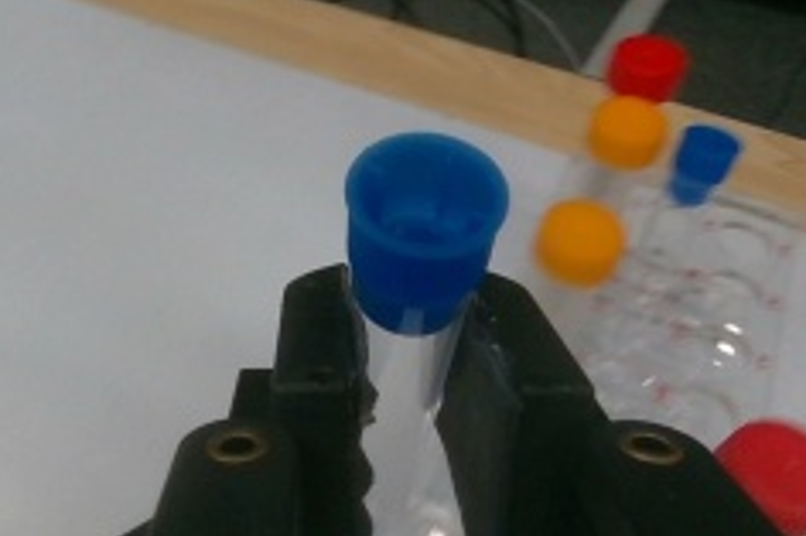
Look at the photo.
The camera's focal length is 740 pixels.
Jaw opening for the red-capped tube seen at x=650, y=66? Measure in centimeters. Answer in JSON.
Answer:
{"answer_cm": 2.0}
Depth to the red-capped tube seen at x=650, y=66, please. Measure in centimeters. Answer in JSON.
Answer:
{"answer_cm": 21.0}
